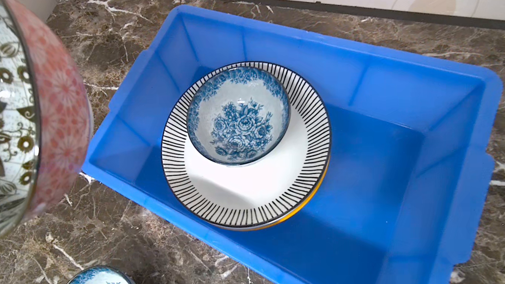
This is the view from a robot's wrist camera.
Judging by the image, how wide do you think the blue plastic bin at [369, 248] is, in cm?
approximately 23.8 centimeters

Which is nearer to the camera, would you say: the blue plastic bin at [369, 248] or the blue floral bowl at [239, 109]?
the blue plastic bin

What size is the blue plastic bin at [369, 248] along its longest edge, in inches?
approximately 14.7 inches

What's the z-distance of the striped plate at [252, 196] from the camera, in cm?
approximately 30.0 centimeters

